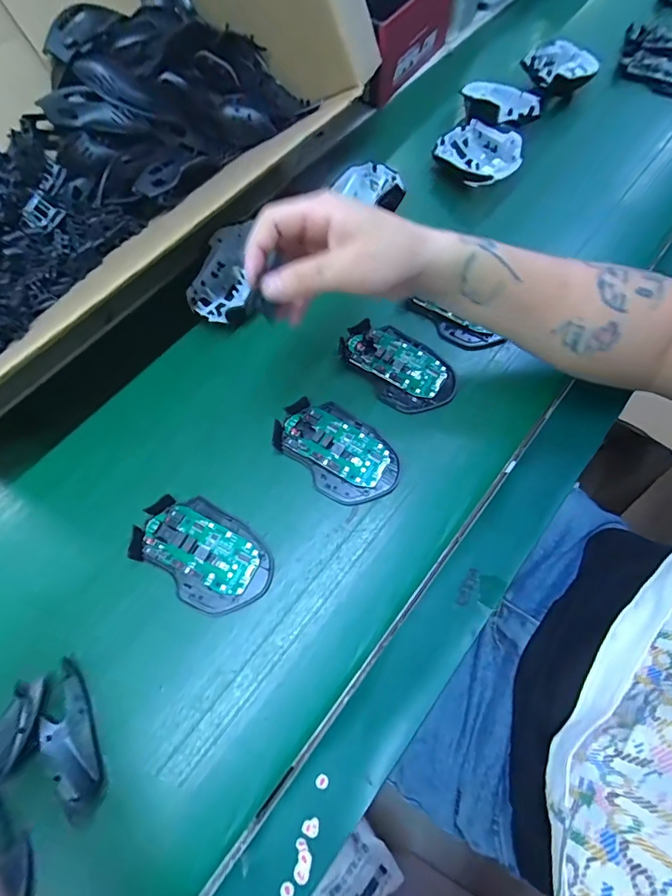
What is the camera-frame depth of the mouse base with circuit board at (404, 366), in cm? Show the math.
Edge pixels: (349, 327), (443, 406)
Physical size across the line of sight ≈ 11.9 cm
Size in the image = √((443 - 349)² + (406 - 327)²) = 123 px
Focal length ≈ 440 px
Depth = focal length × physical size / size in the image = 440 × 11.9 / 123 = 42.6 cm
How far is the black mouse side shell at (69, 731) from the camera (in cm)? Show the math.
Edge pixels: (62, 660), (93, 814)
Physical size across the line of sight ≈ 11.1 cm
Size in the image = √((93 - 62)² + (814 - 660)²) = 157 px
Depth = focal length × physical size / size in the image = 440 × 11.1 / 157 = 31.1 cm
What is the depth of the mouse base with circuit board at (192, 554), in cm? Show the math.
Edge pixels: (145, 508), (257, 600)
Physical size across the line of sight ≈ 11.9 cm
Size in the image = √((257 - 145)² + (600 - 508)²) = 145 px
Depth = focal length × physical size / size in the image = 440 × 11.9 / 145 = 36.1 cm
